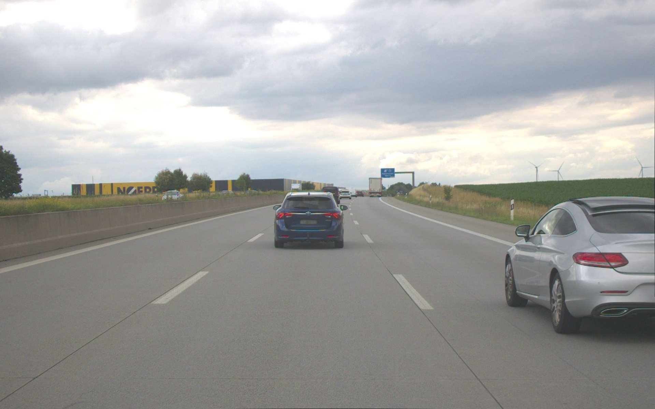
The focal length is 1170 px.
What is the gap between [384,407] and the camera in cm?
813

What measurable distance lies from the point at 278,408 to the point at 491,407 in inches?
58.3

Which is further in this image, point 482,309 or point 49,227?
point 49,227

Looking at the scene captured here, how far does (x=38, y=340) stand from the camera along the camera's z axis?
11625mm

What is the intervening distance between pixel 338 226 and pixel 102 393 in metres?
19.2

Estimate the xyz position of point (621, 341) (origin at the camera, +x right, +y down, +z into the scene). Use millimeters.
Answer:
(2662, 1261, 10499)

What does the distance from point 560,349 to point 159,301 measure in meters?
6.13

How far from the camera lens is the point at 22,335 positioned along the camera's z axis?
12.0m

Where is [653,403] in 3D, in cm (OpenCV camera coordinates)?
(233, 143, 830)

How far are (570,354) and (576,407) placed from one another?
273 cm

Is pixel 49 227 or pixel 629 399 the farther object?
pixel 49 227

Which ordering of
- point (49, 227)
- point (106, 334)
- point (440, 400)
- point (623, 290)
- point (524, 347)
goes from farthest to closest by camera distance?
point (49, 227) → point (106, 334) → point (524, 347) → point (623, 290) → point (440, 400)

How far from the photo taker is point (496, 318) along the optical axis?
13.8 m

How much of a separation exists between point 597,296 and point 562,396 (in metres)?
2.40

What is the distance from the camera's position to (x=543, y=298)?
44.1 feet

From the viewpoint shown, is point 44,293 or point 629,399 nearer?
point 629,399

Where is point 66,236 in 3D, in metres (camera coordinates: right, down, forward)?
(-6.42, 0.89, 28.97)

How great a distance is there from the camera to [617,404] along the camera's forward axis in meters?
8.43

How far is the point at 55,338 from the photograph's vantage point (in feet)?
38.8

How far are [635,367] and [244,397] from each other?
3558mm

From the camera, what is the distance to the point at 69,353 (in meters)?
10.7

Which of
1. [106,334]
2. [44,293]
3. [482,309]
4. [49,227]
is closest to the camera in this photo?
[106,334]

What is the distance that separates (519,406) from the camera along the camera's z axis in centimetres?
819
